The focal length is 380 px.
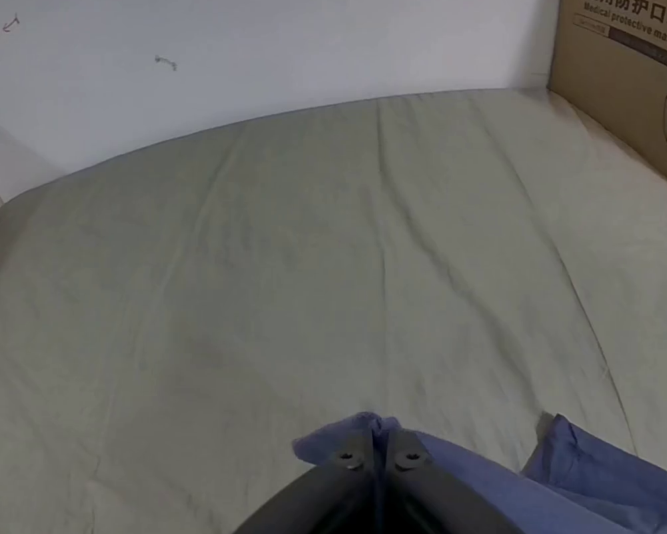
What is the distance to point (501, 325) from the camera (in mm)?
348

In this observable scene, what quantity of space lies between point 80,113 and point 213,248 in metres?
0.577

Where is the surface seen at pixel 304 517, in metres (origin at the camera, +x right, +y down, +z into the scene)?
(-0.007, 0.052, 0.068)

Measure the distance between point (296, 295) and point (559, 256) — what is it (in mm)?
316

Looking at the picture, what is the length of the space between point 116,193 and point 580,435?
2.560 ft

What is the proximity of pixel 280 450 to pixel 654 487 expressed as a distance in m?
0.323

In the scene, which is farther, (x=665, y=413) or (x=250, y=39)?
(x=250, y=39)

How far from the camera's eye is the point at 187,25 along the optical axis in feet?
2.086

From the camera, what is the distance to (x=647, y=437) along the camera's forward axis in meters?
0.236

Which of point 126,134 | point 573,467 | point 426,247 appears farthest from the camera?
point 126,134

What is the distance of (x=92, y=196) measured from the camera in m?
0.653

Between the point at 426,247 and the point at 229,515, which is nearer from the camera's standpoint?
the point at 229,515

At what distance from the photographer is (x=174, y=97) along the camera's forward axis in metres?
0.738

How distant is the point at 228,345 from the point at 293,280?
10.4cm

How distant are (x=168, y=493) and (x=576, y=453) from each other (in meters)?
0.347

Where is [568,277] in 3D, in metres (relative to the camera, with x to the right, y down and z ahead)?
(0.269, 0.011, 0.378)

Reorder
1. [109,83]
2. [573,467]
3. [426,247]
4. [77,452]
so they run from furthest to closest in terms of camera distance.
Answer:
1. [109,83]
2. [426,247]
3. [77,452]
4. [573,467]

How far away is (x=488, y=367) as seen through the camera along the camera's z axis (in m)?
0.318

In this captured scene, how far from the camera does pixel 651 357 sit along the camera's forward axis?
11.33 inches

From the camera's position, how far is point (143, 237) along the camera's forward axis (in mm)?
525

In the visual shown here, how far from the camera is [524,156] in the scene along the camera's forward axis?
1.857 feet

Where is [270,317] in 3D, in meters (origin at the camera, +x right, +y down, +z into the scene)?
(-0.066, 0.053, 0.392)

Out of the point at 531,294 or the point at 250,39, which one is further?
the point at 250,39
